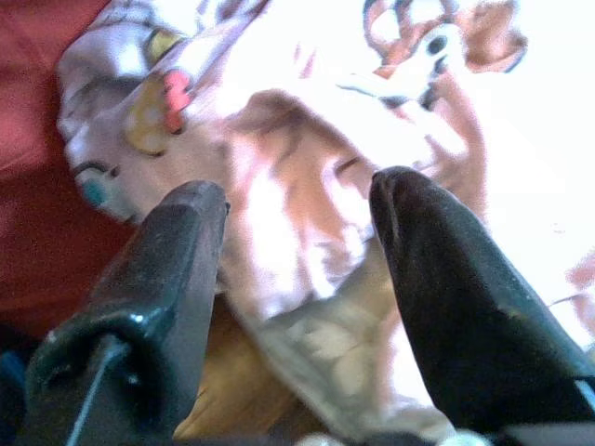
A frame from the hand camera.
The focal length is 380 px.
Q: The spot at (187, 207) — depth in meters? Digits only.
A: 0.075
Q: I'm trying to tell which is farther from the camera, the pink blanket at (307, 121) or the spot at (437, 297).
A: pink blanket at (307, 121)
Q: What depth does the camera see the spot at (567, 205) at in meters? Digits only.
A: 0.295
